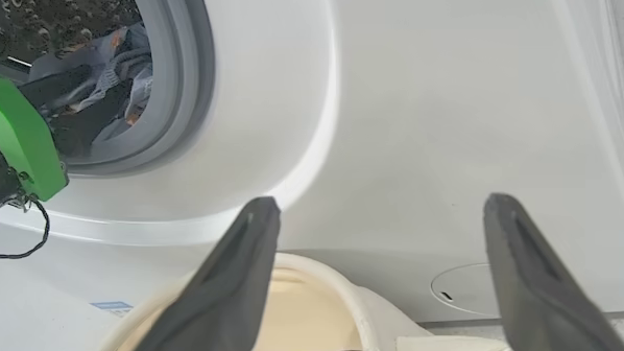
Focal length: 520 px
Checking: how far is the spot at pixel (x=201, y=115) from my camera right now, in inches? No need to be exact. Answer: ~13in.
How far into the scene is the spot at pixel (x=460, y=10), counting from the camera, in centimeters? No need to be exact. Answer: ~19cm.
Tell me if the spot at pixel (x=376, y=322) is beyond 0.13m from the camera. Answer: Yep.
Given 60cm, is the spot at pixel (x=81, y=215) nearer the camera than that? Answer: Yep.
